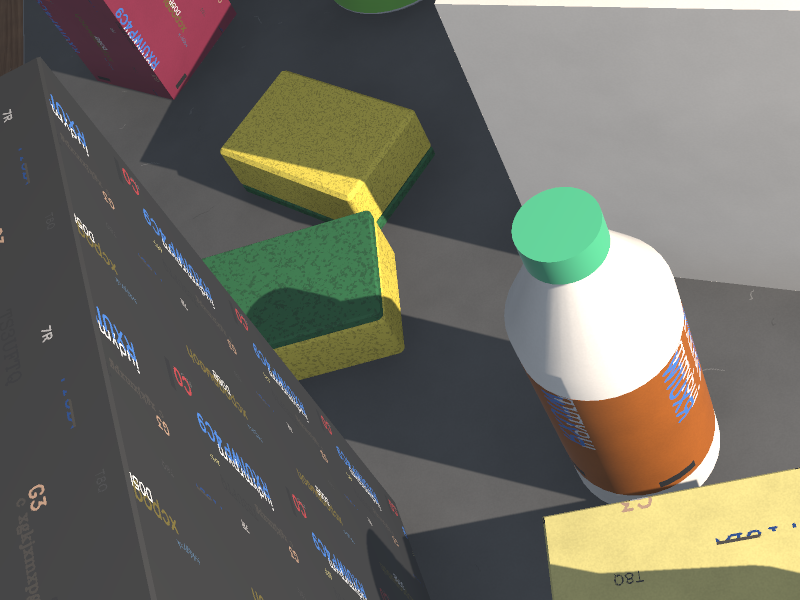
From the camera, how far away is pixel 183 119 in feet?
2.479

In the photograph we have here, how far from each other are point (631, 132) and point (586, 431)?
118 mm

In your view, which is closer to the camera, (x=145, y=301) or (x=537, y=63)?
(x=145, y=301)

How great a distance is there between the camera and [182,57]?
2.502ft

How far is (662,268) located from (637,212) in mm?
103

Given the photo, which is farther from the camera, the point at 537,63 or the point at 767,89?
the point at 537,63

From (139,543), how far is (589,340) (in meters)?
0.221

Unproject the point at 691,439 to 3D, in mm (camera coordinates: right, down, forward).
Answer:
(111, 53, 500)

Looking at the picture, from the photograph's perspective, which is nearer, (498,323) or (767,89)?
(767,89)

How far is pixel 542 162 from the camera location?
0.545m

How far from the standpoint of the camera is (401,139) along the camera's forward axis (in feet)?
2.122

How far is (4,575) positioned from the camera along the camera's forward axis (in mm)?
259

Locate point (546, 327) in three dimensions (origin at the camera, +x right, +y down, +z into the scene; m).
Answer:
(0.049, 0.009, 0.443)

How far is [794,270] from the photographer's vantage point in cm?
55.0

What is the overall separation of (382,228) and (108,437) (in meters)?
0.399

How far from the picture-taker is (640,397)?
46.0cm

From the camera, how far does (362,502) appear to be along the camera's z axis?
0.495 metres
